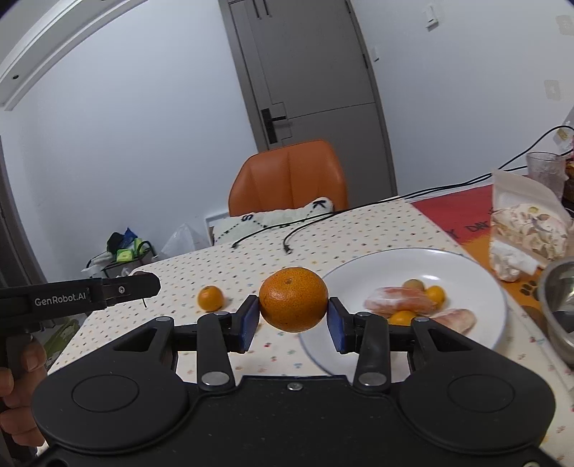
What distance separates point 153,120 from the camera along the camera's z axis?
1.578 metres

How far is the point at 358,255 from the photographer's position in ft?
1.378

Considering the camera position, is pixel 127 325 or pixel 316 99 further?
pixel 316 99

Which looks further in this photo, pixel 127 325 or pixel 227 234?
pixel 227 234

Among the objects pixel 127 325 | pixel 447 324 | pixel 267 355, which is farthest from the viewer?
pixel 127 325

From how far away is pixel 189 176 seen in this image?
1.753 m

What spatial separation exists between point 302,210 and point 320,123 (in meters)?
1.003

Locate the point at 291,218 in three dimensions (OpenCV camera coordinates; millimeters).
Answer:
(-11, -65, 931)

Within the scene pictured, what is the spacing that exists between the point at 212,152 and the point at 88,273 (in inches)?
55.90

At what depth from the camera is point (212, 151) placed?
170.2cm

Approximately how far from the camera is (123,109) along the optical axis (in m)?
1.518

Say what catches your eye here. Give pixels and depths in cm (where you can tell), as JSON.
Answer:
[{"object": "small orange", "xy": [211, 298], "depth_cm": 36.5}, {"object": "metal bowl", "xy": [560, 309]}, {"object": "white plate", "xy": [395, 259], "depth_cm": 32.1}, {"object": "clear snack bag", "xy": [527, 230]}]

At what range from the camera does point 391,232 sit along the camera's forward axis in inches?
18.31

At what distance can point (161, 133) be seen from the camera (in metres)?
1.619

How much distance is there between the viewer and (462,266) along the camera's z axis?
26.2 centimetres

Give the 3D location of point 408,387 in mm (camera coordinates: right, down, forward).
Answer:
(26, 35, 51)

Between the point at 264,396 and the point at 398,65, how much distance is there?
1.604 meters

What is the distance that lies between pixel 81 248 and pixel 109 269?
0.440 m
